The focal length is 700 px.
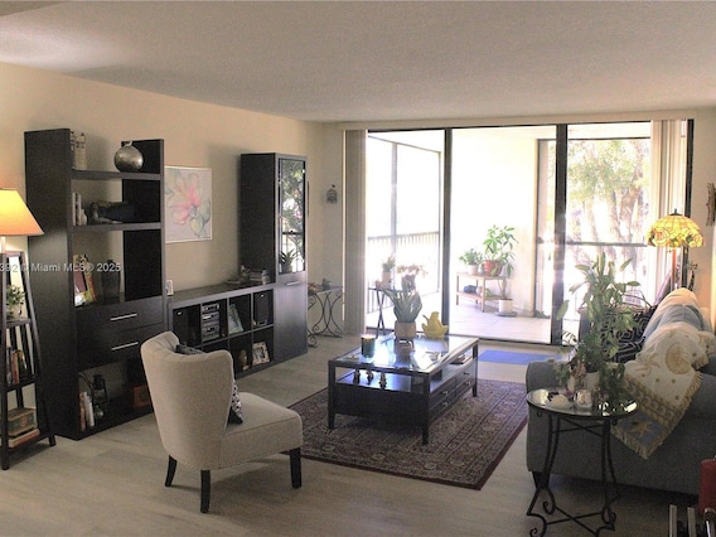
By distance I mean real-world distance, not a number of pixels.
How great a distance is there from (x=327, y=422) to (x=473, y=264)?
4.29m

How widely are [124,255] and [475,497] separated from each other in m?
3.23

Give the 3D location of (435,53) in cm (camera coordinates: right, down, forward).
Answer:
(46, -127, 413)

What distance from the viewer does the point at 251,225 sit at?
6.78m

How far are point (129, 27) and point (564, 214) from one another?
16.6 feet

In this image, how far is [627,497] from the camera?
3695mm

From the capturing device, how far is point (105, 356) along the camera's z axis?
15.5 feet

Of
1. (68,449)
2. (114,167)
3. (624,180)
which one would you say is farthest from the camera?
(624,180)

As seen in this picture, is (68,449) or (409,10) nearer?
(409,10)

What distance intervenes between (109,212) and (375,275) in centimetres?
401

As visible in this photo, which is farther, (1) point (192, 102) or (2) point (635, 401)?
(1) point (192, 102)

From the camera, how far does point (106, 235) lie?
17.2 ft

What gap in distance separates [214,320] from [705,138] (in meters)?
4.81

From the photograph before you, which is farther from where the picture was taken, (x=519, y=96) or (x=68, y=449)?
(x=519, y=96)

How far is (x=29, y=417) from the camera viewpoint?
4.34 m

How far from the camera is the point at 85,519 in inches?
136

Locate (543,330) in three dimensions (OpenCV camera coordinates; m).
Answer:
(2.06, 0.69, 7.72)

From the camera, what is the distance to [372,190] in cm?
837

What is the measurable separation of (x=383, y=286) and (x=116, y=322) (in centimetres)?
371

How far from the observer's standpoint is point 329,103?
20.8 ft

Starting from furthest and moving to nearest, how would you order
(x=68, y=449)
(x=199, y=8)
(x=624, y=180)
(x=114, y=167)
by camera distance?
(x=624, y=180) → (x=114, y=167) → (x=68, y=449) → (x=199, y=8)

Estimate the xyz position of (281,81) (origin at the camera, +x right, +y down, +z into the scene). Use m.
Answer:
(-0.56, -1.37, 5.12)

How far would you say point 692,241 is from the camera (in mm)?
5644
